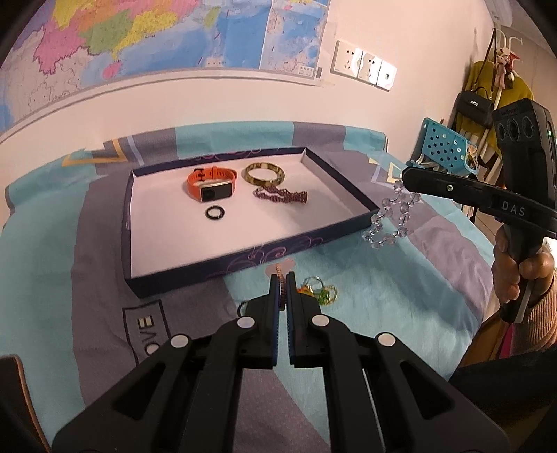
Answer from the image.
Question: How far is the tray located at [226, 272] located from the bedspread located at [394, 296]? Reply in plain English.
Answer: From the tray located at [226, 272] to the bedspread located at [394, 296] it is 18.1 cm.

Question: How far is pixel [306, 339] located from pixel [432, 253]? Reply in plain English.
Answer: From pixel [306, 339] to pixel [432, 253] it is 29.4 cm.

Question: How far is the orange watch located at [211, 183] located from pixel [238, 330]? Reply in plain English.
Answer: From the orange watch located at [211, 183] to pixel [238, 330] it is 21.3 cm.

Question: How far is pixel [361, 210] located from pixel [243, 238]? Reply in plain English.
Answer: From pixel [361, 210] to pixel [243, 238] it is 17.3 cm.

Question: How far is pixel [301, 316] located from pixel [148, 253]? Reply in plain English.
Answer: From pixel [301, 316] to pixel [148, 253] it is 17.9 cm.

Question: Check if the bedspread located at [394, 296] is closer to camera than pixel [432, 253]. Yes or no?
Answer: Yes

